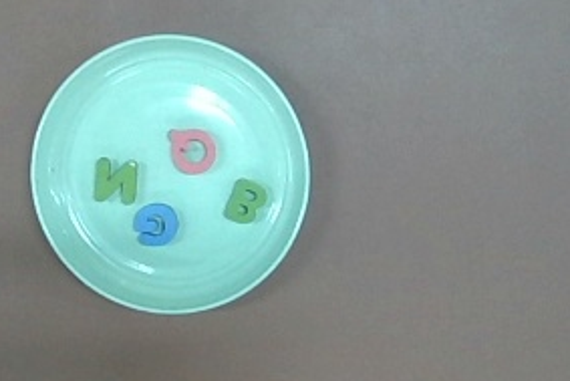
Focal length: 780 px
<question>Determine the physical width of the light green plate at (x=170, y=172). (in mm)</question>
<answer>About 198 millimeters.</answer>
